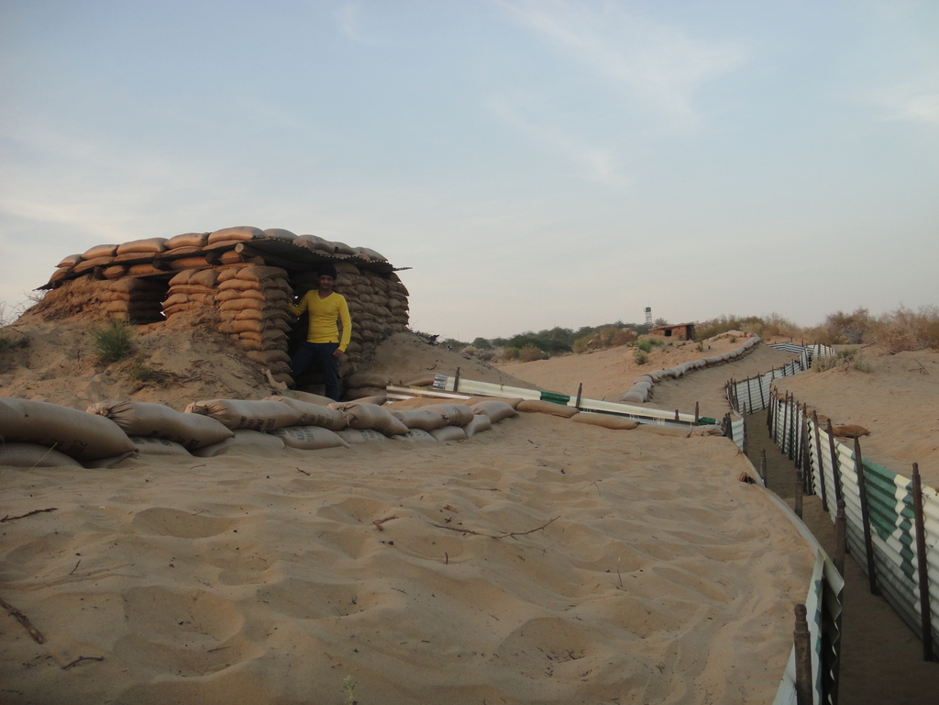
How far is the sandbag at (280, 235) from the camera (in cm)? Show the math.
Edge pixels: (264, 231), (296, 236)
Real size ≈ 37.4 cm
Size in the image = √((296 - 264)² + (236 - 231)²) = 32 px
Focal length ≈ 620 px
Distance from the camera = focal length × real size / size in the image = 620 × 37.4 / 32 = 724.6 cm
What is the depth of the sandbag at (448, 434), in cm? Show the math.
Edge pixels: (430, 434), (464, 431)
Real size ≈ 29.2 cm
Size in the image = √((464 - 430)² + (434 - 431)²) = 34 px
Distance from the camera = focal length × real size / size in the image = 620 × 29.2 / 34 = 532.5 cm
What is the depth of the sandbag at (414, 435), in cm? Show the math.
Edge pixels: (392, 436), (433, 437)
Real size ≈ 32.4 cm
Size in the image = √((433 - 392)² + (437 - 436)²) = 41 px
Distance from the camera = focal length × real size / size in the image = 620 × 32.4 / 41 = 490.0 cm
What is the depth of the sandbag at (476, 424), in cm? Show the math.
Edge pixels: (463, 429), (489, 418)
Real size ≈ 26.4 cm
Size in the image = √((489 - 463)² + (429 - 418)²) = 28 px
Distance from the camera = focal length × real size / size in the image = 620 × 26.4 / 28 = 584.6 cm
